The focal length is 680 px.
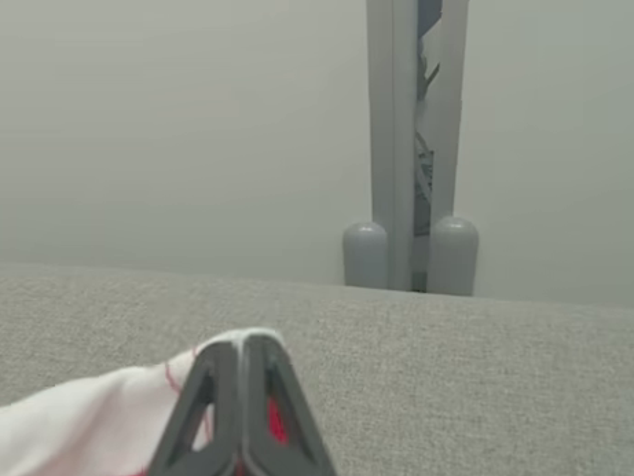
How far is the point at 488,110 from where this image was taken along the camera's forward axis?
1.785 feet

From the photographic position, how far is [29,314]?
0.301 metres

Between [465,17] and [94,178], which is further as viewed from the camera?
[94,178]

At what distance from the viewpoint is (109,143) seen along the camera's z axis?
1.986 ft

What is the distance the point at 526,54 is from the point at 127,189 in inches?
13.94

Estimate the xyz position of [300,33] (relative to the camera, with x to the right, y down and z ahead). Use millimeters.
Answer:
(-15, -154, 529)

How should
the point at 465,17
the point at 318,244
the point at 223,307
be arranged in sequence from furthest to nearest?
the point at 318,244
the point at 465,17
the point at 223,307

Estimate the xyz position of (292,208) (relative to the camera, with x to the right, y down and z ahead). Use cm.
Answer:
(-2.4, -2.6, 60.9)

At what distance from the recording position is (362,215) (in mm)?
602

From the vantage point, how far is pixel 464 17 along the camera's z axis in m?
0.513

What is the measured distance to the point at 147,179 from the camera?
2.029 feet

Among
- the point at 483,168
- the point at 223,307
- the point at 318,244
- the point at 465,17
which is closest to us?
the point at 223,307

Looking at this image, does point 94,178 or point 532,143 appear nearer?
point 532,143

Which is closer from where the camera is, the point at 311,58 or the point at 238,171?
the point at 311,58

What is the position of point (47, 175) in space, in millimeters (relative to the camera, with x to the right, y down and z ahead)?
(-261, -62, 635)

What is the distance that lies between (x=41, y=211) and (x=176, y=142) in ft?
0.579

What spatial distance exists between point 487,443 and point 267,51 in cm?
39.3

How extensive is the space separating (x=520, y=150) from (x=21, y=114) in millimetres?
433

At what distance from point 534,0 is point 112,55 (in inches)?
12.78

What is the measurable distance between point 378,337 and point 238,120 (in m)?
0.340

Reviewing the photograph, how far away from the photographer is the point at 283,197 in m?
0.605

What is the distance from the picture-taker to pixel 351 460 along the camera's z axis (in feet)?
0.706

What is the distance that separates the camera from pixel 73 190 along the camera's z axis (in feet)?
2.100
